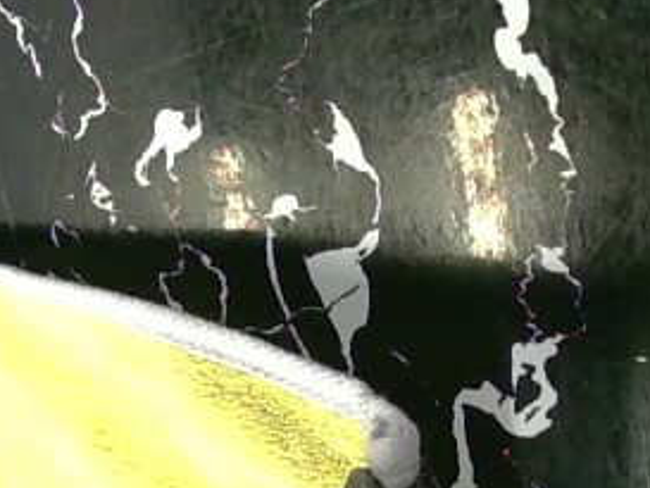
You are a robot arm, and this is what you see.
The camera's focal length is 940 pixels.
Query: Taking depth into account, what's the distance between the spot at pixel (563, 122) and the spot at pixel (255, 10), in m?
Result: 0.063 m
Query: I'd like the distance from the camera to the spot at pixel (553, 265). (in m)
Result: 0.167 m
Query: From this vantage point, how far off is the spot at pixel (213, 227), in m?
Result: 0.204 m
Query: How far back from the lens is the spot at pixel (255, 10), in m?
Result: 0.185 m
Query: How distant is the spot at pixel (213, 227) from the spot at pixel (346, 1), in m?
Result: 0.057 m
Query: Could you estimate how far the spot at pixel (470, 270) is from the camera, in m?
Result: 0.176 m
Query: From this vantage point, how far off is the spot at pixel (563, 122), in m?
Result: 0.160 m
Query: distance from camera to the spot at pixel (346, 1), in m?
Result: 0.175 m
